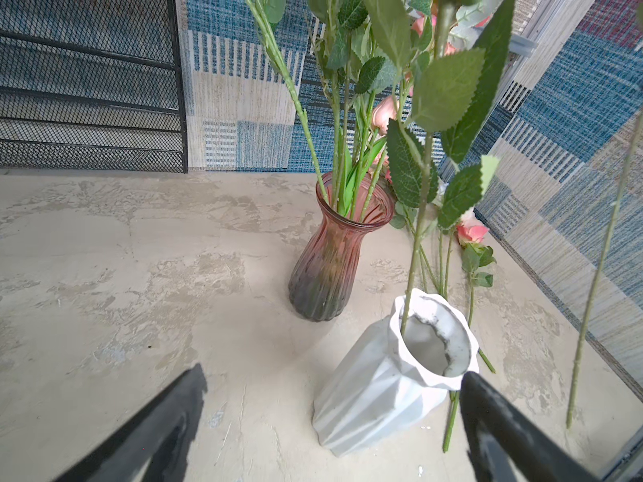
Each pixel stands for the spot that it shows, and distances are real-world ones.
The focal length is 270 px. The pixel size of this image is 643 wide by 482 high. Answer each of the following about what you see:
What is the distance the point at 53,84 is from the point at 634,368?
1192mm

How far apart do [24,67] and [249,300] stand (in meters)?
0.47

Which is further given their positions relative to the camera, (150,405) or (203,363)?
(203,363)

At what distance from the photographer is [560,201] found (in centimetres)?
63.7

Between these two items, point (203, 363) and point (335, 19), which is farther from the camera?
point (203, 363)

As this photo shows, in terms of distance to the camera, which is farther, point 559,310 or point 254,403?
point 559,310

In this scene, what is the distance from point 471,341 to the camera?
201 millimetres

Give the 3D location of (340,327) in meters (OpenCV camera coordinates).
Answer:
(0.032, 0.133, 0.452)

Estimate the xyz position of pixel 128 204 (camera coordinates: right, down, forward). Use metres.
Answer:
(-0.354, -0.064, 0.509)

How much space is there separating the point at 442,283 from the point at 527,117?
496 mm

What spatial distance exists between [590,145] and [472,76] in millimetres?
728

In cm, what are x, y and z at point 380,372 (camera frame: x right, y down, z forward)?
(4.5, 9.4, 20.9)

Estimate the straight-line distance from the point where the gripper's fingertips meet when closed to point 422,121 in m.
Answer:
0.12

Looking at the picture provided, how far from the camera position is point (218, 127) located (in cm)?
59.1

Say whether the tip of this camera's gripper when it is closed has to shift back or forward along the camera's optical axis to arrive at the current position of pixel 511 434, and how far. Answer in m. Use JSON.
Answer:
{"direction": "back", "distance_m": 0.023}

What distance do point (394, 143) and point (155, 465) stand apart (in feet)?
0.55

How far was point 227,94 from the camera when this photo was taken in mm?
552

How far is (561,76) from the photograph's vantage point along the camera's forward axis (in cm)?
60.5

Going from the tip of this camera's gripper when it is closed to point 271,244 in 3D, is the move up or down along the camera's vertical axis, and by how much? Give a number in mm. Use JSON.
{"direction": "up", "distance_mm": 42}

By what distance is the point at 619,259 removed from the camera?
1.805ft

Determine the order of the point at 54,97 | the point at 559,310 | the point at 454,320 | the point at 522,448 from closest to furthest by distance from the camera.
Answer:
the point at 522,448 < the point at 454,320 < the point at 54,97 < the point at 559,310

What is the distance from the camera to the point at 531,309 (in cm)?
59.3

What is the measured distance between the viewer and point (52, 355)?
1.112 ft

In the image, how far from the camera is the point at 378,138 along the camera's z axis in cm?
32.4

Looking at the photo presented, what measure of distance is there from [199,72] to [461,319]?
57.6 centimetres

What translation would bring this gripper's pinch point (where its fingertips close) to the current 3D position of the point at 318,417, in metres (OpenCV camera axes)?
(-0.006, 0.153, 0.239)

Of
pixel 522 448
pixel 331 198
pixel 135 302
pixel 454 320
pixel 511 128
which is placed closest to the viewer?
pixel 522 448
